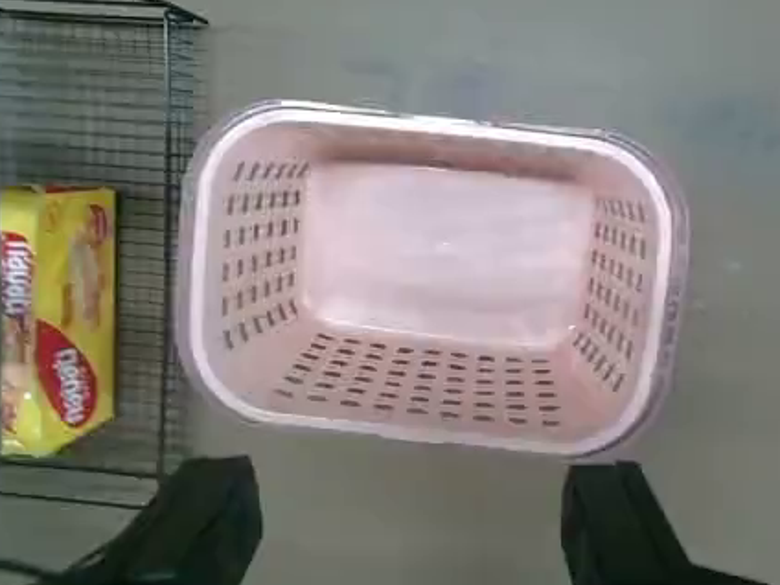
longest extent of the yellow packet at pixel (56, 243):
20cm.
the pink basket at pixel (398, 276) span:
30cm.
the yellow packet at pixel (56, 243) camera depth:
53cm.
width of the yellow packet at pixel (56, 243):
9cm.
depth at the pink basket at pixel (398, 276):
59cm.
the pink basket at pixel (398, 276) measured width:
20cm.
